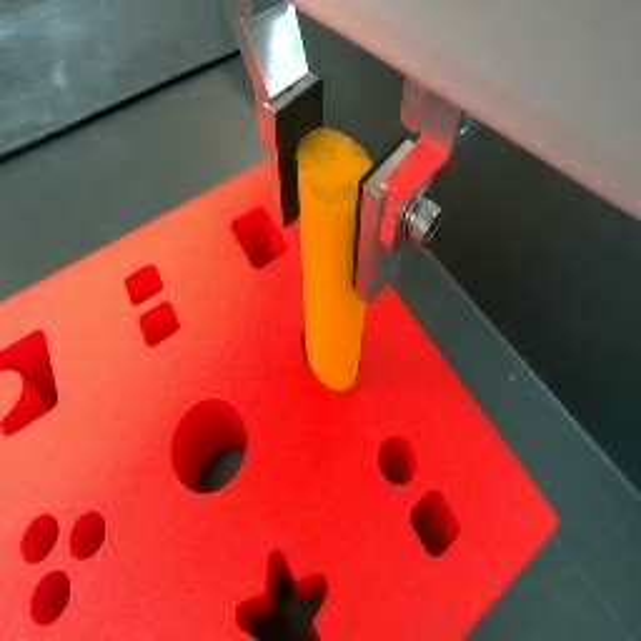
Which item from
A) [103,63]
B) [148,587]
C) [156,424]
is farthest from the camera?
[103,63]

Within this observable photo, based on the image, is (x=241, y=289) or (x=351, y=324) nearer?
(x=351, y=324)

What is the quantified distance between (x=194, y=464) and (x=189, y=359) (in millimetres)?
44

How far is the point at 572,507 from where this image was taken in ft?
0.718

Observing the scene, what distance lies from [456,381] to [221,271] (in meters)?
0.137

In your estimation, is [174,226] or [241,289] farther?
[174,226]

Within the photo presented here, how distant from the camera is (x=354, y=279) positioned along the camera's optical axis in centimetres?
13.7

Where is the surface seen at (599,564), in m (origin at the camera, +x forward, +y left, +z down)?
(0.206, -0.152, 0.098)

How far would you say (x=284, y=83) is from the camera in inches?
4.96

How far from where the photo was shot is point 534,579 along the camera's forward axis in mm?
203

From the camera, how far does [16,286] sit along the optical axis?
0.930 ft

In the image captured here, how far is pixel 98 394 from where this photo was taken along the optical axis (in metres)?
0.192

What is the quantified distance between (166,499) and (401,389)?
116 millimetres

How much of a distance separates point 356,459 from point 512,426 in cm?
11.8

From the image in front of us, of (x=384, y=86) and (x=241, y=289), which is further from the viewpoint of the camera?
(x=384, y=86)

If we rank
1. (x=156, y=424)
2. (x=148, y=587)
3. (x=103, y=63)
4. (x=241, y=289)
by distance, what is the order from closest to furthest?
(x=148, y=587) → (x=156, y=424) → (x=241, y=289) → (x=103, y=63)

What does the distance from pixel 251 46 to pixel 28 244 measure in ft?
0.906

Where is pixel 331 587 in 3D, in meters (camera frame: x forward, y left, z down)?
(0.157, -0.007, 0.081)

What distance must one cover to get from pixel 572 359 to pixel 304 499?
0.177m

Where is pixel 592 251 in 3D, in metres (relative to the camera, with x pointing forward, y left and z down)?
(0.214, -0.155, -0.029)

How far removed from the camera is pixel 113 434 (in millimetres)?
183

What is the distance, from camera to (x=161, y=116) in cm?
37.1

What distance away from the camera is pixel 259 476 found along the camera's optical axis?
0.175 meters
